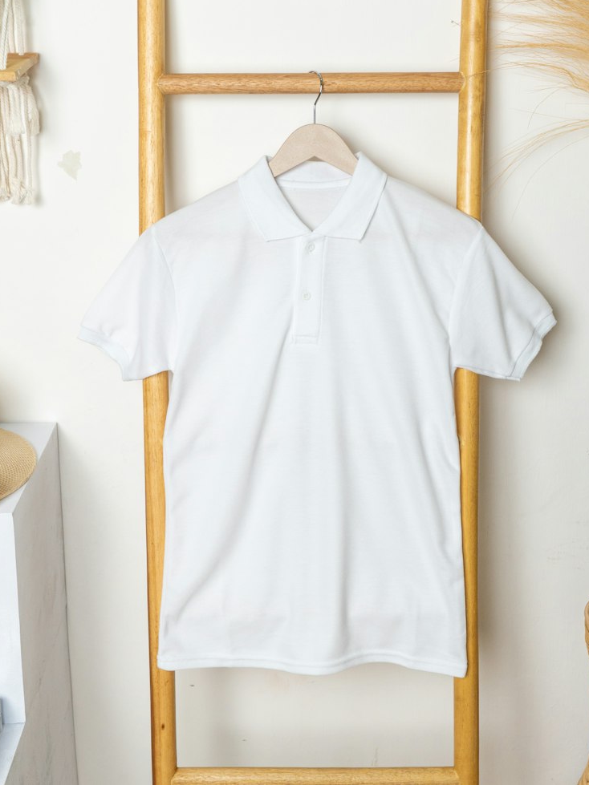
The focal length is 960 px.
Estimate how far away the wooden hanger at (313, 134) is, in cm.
120.2
